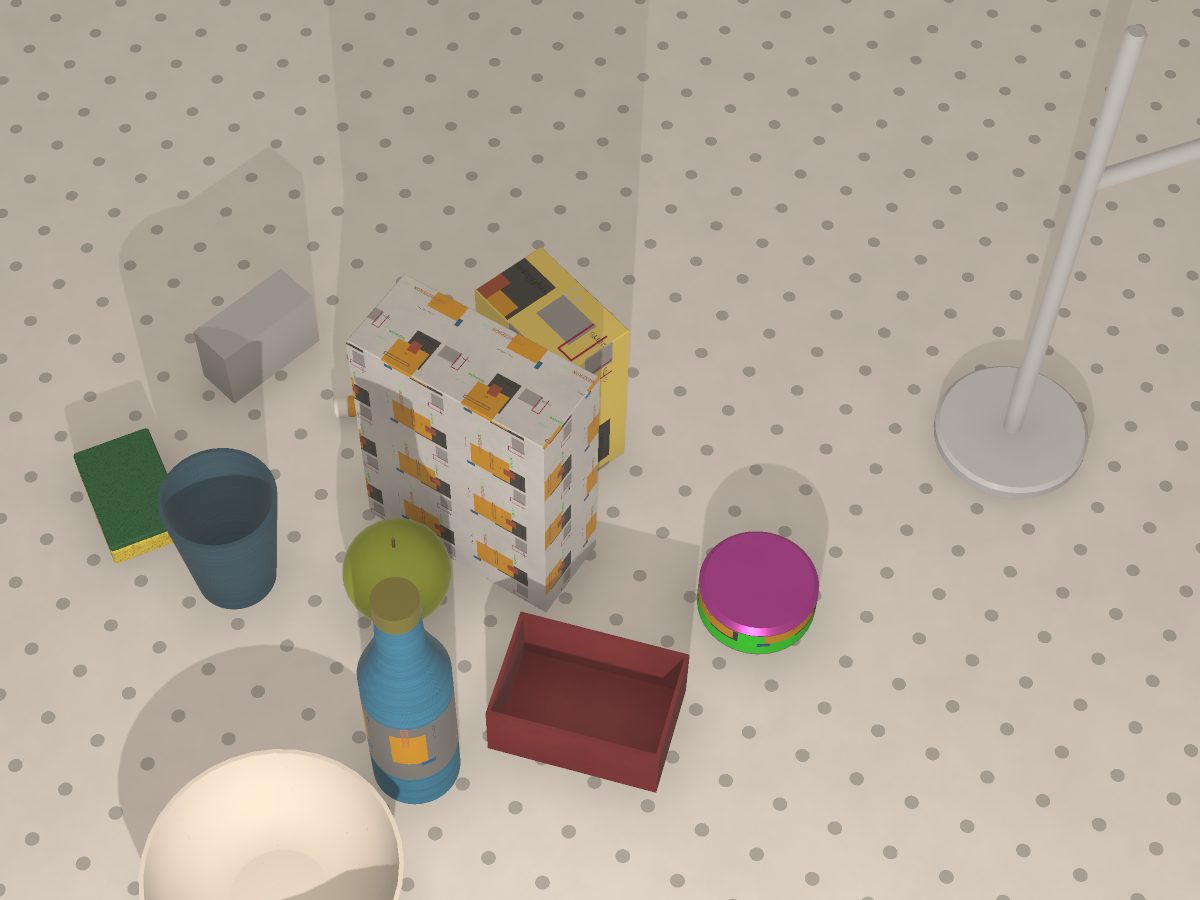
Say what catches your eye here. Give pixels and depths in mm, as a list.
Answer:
- bottle (407, 699): 1339 mm
- block (257, 335): 1603 mm

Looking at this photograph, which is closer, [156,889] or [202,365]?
[156,889]

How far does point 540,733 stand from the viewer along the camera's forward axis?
1442mm

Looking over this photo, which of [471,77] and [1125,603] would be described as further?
[471,77]

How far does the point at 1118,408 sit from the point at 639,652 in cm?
44.0

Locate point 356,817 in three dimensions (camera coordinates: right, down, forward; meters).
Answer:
(-0.161, 0.243, 1.430)

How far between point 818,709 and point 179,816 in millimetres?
441

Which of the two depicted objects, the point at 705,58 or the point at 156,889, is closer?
the point at 156,889

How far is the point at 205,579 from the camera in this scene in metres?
1.499

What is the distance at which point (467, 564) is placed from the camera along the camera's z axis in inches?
61.32

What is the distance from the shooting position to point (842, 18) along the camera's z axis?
1866mm

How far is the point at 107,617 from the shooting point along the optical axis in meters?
1.536

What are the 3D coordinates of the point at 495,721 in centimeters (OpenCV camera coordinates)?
(-7.0, 18.2, 144.6)

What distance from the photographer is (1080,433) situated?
161.8 centimetres

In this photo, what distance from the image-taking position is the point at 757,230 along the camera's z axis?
1.737 meters

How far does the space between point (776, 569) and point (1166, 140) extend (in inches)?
21.90

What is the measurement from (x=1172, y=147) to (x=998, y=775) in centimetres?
43.8

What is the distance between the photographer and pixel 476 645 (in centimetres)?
152.9
